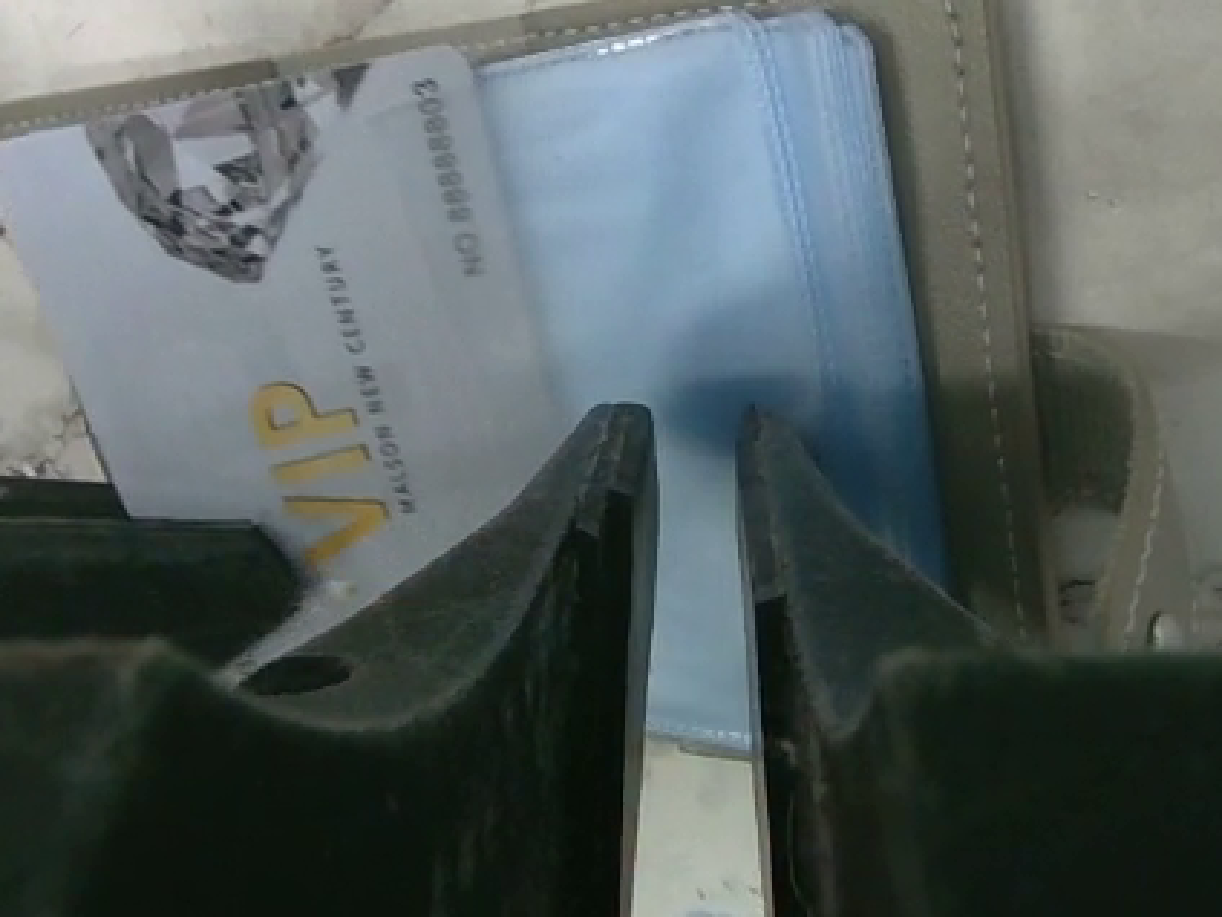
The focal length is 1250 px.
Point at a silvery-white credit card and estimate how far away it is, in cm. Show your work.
Pixel: (260, 229)
Edges: (84, 407), (519, 282)
Span in pixels = √((519 − 84)² + (407 − 282)²) = 453 px
Real span ≈ 5.5 cm
Distance from the camera = focal length × real span ÷ span in pixels = 1250 × 5.5 ÷ 453 = 15.2 cm
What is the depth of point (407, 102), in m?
0.144
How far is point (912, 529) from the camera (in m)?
0.143
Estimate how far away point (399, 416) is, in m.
0.157
